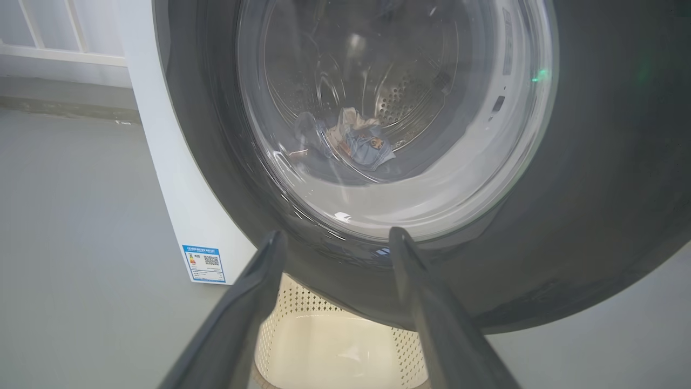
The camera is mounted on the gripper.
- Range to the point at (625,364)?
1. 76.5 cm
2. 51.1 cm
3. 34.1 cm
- 2.
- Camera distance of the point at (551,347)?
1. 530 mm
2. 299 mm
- 1.
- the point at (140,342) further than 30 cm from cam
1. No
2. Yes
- 2.
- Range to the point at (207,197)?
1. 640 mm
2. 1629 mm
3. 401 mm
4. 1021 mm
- 3.
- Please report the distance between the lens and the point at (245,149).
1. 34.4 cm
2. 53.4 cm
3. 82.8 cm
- 1.
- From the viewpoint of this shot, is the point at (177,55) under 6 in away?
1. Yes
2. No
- 2.
